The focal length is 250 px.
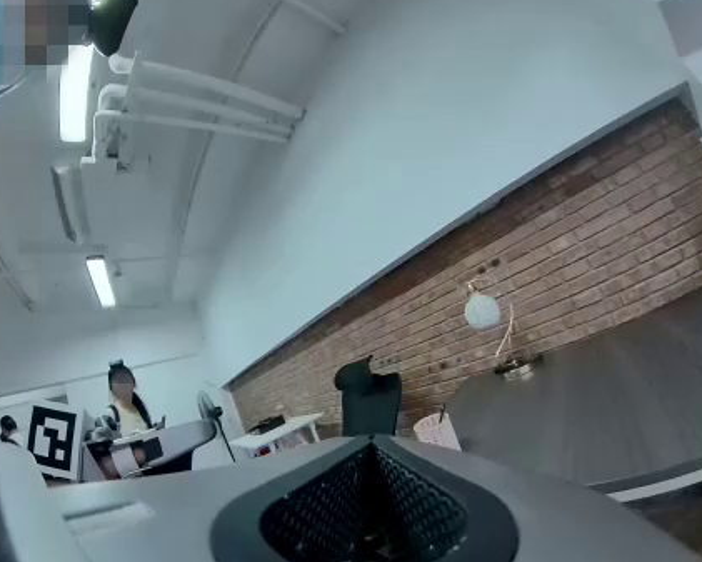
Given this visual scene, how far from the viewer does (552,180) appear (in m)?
0.761

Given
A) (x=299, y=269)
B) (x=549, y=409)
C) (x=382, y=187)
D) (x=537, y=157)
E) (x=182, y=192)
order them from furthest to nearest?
(x=182, y=192), (x=299, y=269), (x=382, y=187), (x=537, y=157), (x=549, y=409)

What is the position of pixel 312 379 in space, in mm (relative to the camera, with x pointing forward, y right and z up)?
(1877, -312, -765)

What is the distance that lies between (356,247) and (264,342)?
1.363 metres

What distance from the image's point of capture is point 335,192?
143.9 cm

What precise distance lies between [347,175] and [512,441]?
1377mm

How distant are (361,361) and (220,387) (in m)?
3.219

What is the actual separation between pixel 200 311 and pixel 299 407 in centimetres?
261.7

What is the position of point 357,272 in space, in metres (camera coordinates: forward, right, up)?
(1.338, 0.035, 0.045)

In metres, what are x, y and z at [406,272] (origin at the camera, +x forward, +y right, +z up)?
(1.248, 0.275, 0.045)

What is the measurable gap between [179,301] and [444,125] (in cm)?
442.3

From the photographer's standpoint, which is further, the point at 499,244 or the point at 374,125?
the point at 374,125

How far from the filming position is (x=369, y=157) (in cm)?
125.7

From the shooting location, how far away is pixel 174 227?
261.5 cm

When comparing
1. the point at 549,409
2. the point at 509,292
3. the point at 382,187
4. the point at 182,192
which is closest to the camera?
the point at 549,409

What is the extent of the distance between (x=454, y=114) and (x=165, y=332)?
4.498 meters

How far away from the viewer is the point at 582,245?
693mm

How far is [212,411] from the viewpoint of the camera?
3002mm

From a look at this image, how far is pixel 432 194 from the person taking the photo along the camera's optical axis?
101.4 centimetres

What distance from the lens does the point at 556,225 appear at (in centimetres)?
76.2

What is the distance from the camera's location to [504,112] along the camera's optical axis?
0.779 meters

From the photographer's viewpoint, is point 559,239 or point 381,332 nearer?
point 559,239

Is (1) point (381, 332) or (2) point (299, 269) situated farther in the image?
(2) point (299, 269)
